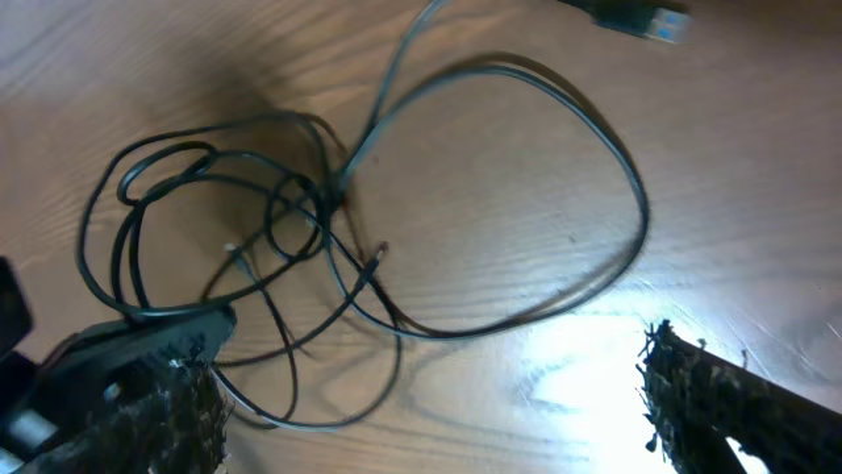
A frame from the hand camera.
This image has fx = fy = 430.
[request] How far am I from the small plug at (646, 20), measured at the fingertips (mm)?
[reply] 207
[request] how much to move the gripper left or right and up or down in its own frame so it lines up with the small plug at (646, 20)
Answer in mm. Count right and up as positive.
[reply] [109, 81]
